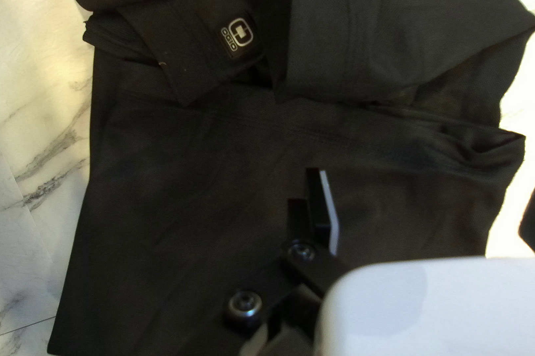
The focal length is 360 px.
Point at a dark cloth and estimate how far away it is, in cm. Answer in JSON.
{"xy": [373, 89], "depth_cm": 18.0}
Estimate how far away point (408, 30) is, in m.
0.182
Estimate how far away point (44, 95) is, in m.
0.271
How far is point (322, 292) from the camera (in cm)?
8.7
